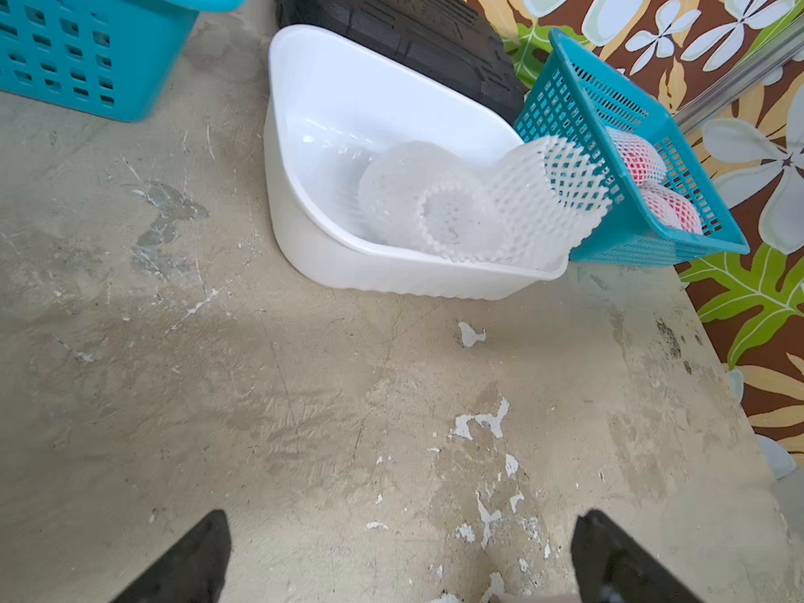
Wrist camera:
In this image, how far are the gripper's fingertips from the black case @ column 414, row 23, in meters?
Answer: 0.367m.
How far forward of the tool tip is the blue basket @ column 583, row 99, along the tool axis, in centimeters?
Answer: 37.7cm.
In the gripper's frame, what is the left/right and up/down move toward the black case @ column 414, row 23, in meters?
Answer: Right 0.007m / up 0.153m.
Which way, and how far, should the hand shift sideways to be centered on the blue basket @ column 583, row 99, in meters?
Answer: Right 0.181m.
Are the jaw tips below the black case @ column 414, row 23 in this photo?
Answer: Yes.
